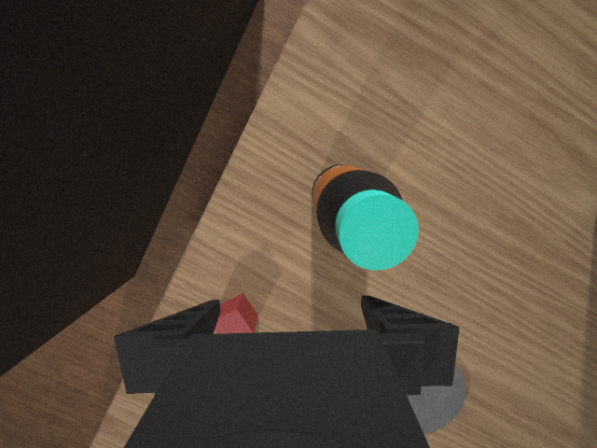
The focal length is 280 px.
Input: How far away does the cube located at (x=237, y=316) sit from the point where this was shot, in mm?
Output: Approximately 210 mm.
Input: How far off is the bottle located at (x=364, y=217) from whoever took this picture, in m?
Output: About 0.11 m from the camera.
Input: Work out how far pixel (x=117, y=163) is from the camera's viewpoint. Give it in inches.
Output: About 23 in.
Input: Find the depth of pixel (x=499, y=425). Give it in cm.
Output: The depth is 26 cm.
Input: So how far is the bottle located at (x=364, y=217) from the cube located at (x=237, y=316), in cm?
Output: They're about 14 cm apart.
